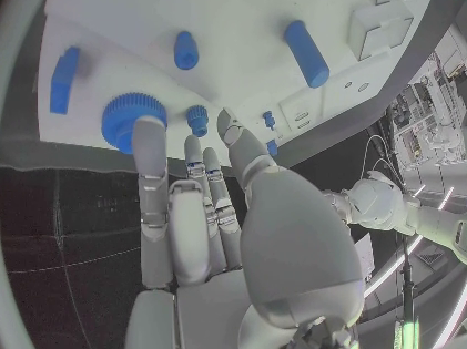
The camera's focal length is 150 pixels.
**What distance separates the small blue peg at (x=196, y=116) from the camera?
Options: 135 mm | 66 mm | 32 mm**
135 mm

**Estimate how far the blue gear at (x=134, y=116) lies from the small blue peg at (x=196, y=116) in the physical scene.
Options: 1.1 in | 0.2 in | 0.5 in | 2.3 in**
2.3 in

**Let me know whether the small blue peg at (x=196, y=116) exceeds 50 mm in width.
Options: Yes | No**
No

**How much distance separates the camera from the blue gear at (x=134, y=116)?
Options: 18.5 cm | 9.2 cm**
9.2 cm

